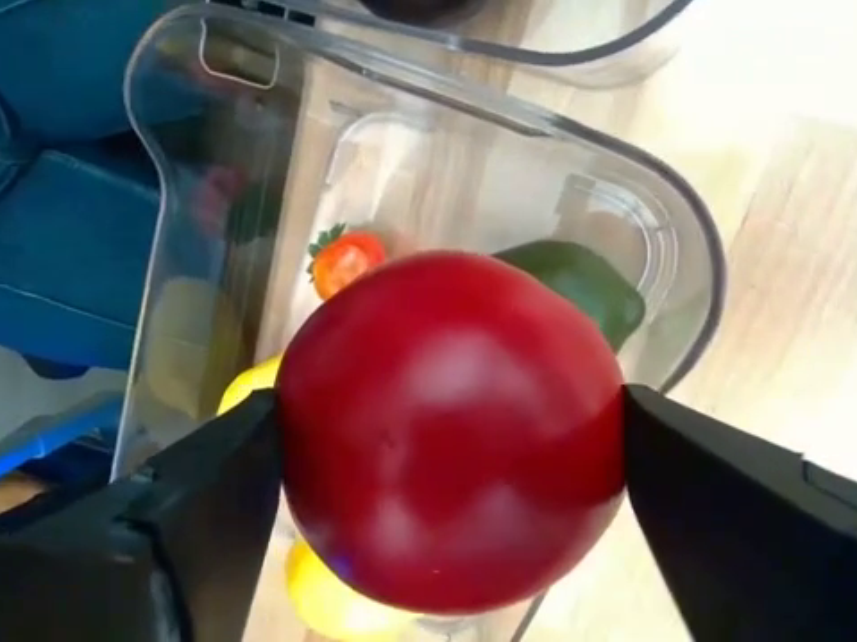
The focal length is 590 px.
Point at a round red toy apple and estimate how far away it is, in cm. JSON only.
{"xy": [449, 383], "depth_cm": 8.7}
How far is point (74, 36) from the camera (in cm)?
44.6
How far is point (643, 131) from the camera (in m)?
0.206
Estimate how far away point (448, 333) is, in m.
0.089
